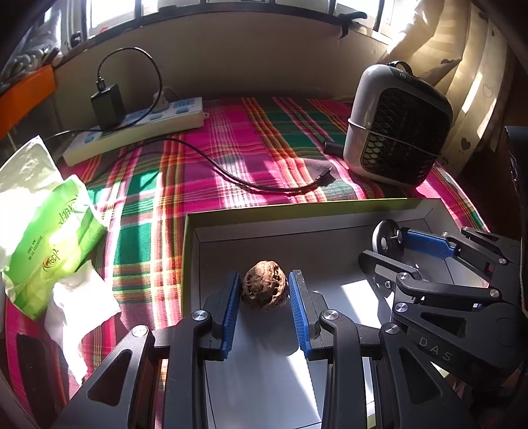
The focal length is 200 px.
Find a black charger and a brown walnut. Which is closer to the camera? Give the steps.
Black charger: at (108, 106), depth ≈ 19.3 cm
Brown walnut: at (264, 289), depth ≈ 10.6 cm
Comparison: 10.6 < 19.3
Answer: brown walnut
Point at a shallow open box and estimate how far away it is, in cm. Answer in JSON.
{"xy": [426, 211], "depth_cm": 16.9}
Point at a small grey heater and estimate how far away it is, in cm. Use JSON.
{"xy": [398, 124], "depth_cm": 14.5}
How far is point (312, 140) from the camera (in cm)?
25.4
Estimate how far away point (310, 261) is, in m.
0.14
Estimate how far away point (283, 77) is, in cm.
36.8
